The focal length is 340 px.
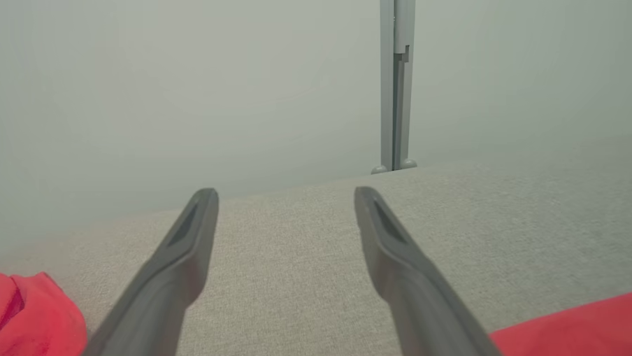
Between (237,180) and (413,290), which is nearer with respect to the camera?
(413,290)

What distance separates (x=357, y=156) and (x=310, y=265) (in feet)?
1.637

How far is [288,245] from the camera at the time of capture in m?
0.343

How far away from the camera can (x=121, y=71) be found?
59.8 centimetres

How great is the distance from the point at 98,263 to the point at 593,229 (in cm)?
48.9

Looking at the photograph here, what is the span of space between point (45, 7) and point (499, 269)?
2.441 ft

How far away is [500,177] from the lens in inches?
17.36

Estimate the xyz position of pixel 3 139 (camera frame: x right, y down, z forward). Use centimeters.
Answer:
(-58.7, -7.2, 58.9)

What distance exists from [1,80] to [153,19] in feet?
0.960

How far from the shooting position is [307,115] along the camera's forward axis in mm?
717

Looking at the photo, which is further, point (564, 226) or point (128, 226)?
point (128, 226)

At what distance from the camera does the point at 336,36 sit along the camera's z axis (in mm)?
668

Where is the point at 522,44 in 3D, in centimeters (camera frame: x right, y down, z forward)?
(44.9, -29.2, 76.3)

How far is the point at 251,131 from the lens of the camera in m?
0.701

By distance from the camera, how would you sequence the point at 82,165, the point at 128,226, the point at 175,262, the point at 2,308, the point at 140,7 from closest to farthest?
the point at 175,262 < the point at 2,308 < the point at 128,226 < the point at 140,7 < the point at 82,165

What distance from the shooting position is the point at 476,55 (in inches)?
29.67

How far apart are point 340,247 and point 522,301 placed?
5.87 inches

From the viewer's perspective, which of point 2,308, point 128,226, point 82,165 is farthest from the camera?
point 82,165

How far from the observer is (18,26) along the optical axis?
0.528 metres

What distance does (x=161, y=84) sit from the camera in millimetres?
624

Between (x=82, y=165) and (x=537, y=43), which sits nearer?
(x=82, y=165)

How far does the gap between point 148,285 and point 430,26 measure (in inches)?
30.23

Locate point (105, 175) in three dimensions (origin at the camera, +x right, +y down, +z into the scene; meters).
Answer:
(-0.427, -0.004, 0.665)
